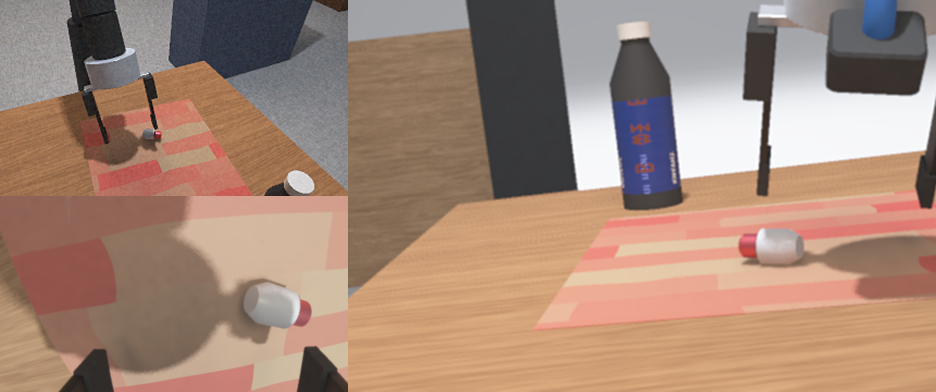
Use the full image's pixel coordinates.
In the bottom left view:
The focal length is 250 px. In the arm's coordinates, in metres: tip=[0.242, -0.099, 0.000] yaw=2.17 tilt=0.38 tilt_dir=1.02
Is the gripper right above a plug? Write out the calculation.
Plug: pixel (276, 306)
Spot straight below the gripper: (193, 323)
Error right in the image ≈ 0.037 m
Error up in the image ≈ 0.021 m
Image right, in the arm's axes = (cos(yaw), sin(yaw)) = (cos(2.17), sin(2.17)) = (-0.564, 0.826)
Image up, in the arm's axes = (-sin(yaw), cos(yaw)) = (-0.826, -0.564)
Move = error right × image right + error up × image up = 0.037 × (-0.564, 0.826) + 0.021 × (-0.826, -0.564) = (-0.038, 0.019) m
Goal = tip + move = (0.242, -0.099) + (-0.038, 0.019) = (0.204, -0.080) m
Length of the move = √((-0.038)² + 0.019²) = 0.042 m
Lined up (within 0.02 m)? 0.042 ≥ 0.02, so no
